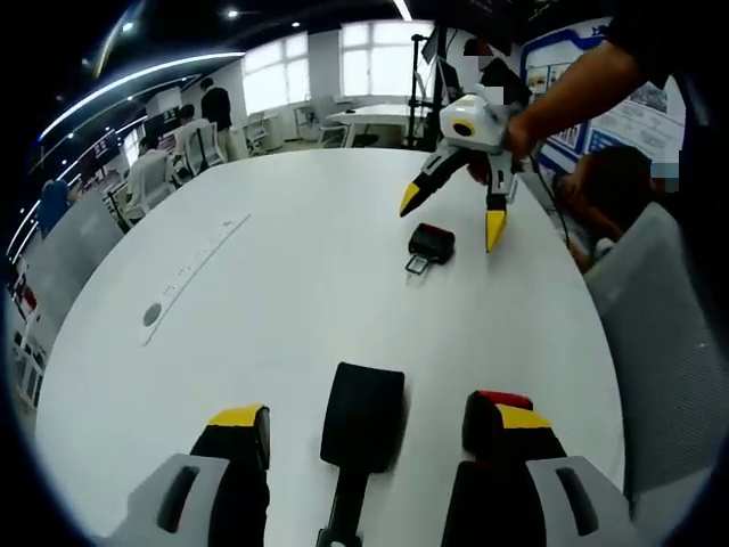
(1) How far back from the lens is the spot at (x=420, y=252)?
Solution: Estimated at 0.274 metres.
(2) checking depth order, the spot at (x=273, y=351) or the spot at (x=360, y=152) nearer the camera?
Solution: Closer: the spot at (x=273, y=351)
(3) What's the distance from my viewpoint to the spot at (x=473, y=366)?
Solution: 0.190 metres or so.
